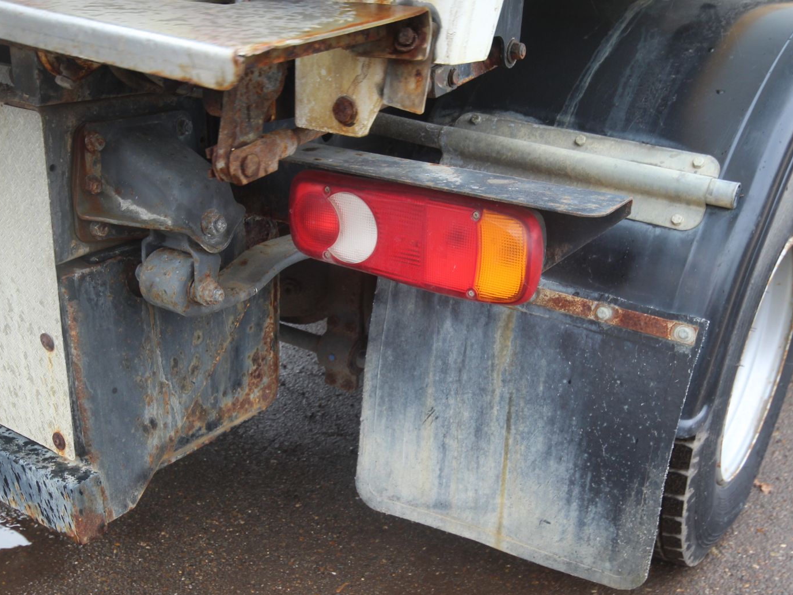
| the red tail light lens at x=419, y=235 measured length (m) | 0.34 |
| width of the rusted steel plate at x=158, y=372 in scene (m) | 0.32 |
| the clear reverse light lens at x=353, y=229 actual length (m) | 0.10 |
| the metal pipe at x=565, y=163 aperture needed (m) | 0.03 |
